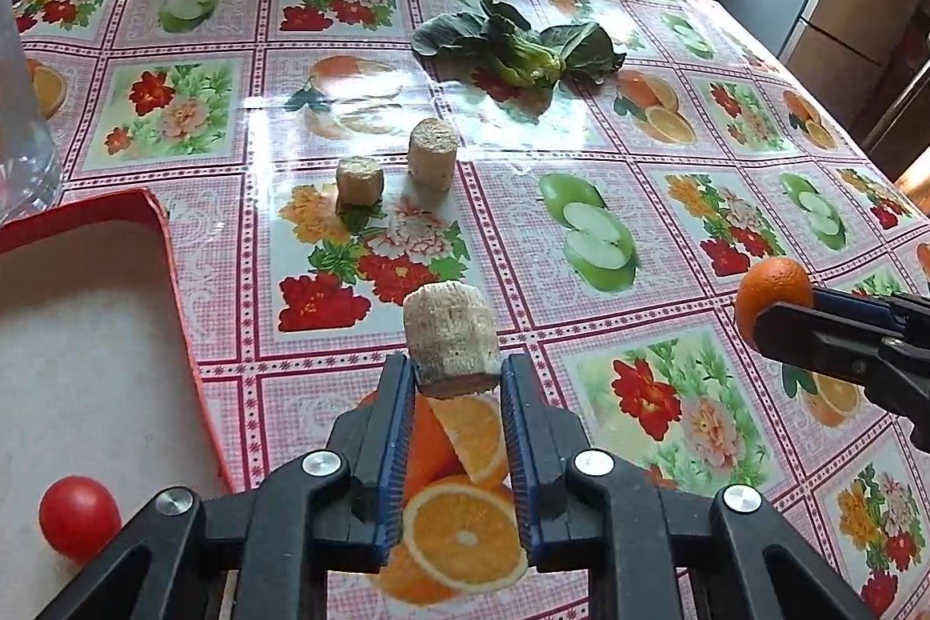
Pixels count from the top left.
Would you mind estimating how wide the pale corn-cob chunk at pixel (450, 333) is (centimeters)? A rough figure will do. 2 cm
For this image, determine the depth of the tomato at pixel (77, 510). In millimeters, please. 106 mm
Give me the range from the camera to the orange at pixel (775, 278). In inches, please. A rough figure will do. 6 in
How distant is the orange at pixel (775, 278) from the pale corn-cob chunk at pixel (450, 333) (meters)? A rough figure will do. 0.11 m
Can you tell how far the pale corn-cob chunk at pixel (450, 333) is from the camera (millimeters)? 122 mm
